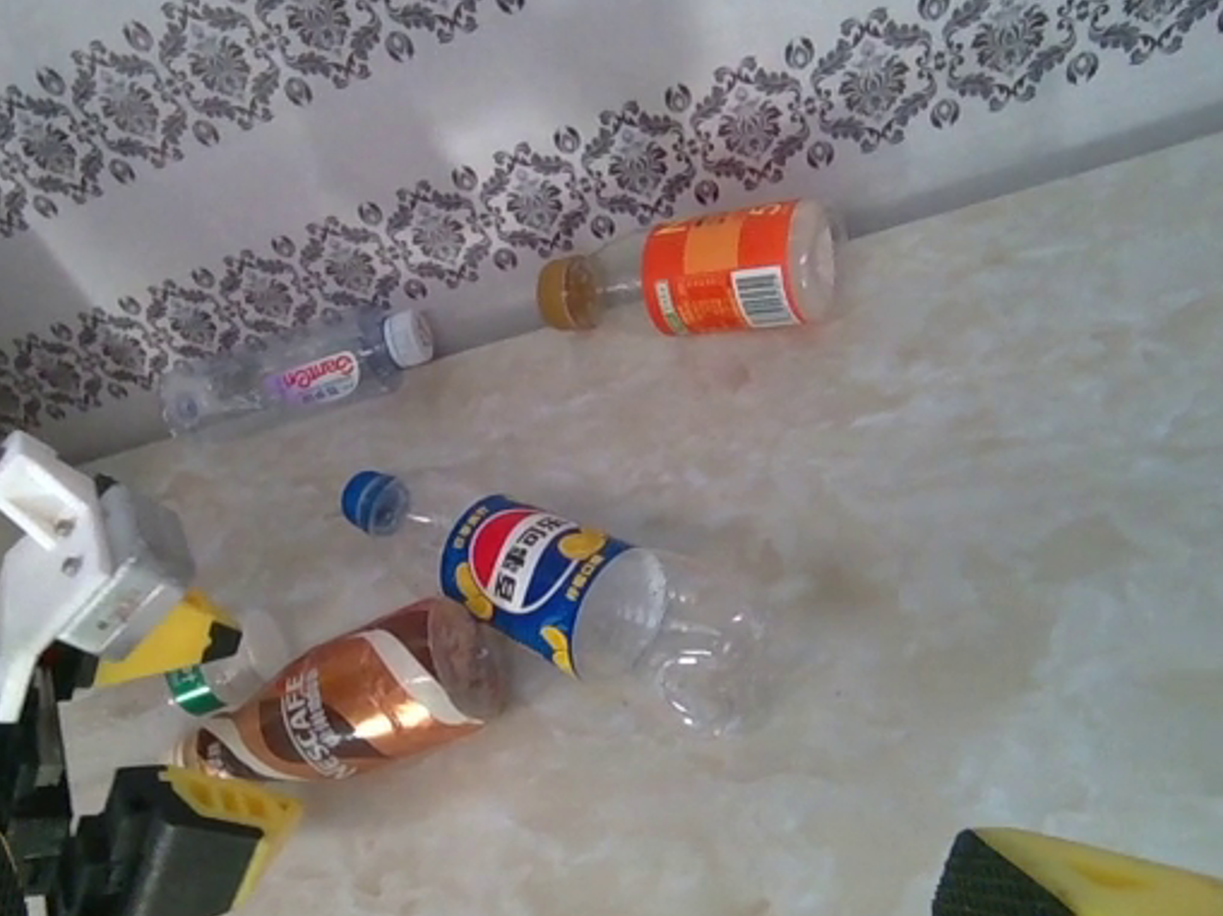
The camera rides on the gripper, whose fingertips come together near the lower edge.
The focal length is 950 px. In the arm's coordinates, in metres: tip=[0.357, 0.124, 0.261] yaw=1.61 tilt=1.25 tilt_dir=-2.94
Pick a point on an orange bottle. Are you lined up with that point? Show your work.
Orange bottle: pixel (729, 270)
Going straight down, the gripper lands: below the image
Offset right in the image ~ 0.043 m
Offset up in the image ~ 0.351 m
Image right, in the arm's axes = (cos(yaw), sin(yaw)) = (cos(1.61), sin(1.61)) = (-0.039, 0.999)
Image up, in the arm's axes = (-sin(yaw), cos(yaw)) = (-0.999, -0.039)
Move = offset right * image right + offset up * image up = 0.043 * (-0.039, 0.999) + 0.351 * (-0.999, -0.039) = (-0.352, 0.029) m
Goal = tip + move = (0.357, 0.124) + (-0.352, 0.029) = (0.005, 0.153) m
Length of the move = sqrt((-0.352)**2 + 0.029**2) = 0.353 m
Lined up (within 0.02 m)? 0.353 >= 0.02, so no
